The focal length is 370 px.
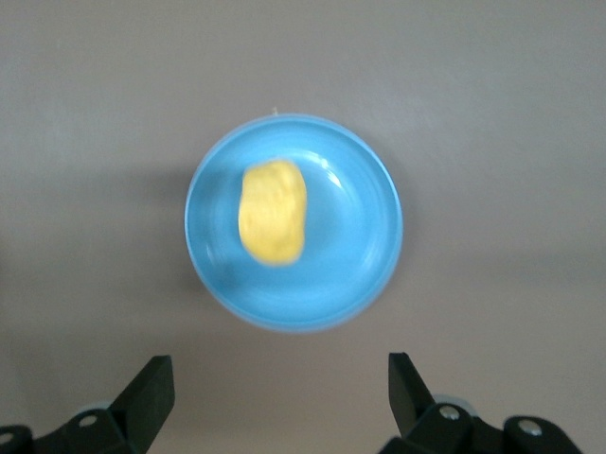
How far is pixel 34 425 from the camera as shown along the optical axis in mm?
413

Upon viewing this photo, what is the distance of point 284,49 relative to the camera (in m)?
0.322

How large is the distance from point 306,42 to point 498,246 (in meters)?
0.257

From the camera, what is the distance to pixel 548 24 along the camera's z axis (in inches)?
12.01

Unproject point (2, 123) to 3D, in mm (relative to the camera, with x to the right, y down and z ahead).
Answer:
(-291, -101, 349)

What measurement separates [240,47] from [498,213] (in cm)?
27.9

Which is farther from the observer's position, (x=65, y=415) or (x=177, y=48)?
(x=65, y=415)

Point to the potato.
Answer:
[273, 212]

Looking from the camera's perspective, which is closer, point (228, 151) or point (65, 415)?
point (228, 151)

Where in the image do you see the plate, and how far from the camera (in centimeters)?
(364, 237), 34.2 centimeters

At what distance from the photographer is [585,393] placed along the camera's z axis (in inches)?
14.45

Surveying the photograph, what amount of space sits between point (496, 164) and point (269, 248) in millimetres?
218

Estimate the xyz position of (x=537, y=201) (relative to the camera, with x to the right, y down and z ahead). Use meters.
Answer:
(0.213, -0.024, 0.334)

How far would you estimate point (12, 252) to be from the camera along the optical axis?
0.375 m

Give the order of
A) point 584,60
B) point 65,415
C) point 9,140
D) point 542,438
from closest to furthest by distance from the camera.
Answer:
point 542,438 → point 584,60 → point 9,140 → point 65,415

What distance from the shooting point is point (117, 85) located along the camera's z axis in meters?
0.336

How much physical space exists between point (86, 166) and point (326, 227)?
0.785 feet

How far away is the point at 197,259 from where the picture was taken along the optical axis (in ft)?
1.127

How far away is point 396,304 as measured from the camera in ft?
1.183
